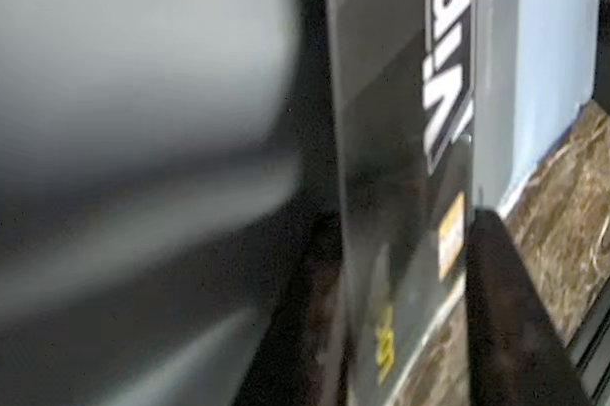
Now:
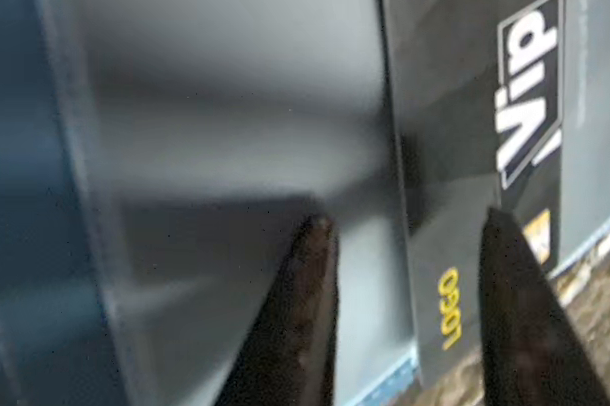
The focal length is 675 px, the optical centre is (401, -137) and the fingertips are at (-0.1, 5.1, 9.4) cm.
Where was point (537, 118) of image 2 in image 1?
[455, 89]
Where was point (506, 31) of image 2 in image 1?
out of view
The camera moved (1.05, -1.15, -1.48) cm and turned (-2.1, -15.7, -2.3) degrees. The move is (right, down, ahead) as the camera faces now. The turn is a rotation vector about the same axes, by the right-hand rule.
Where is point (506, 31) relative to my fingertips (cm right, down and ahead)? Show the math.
In image 1: out of view, so can't triangulate
Depth by eye ≈ 10.4 cm
Right of the camera ≈ 1.6 cm
Down from the camera ≈ 2.4 cm
Offset = (right, down, depth) − fingertips = (1.6, 2.4, 10.4) − (-0.1, 5.1, 9.4) = (1.7, -2.7, 1.0) cm
Between the fingers? no
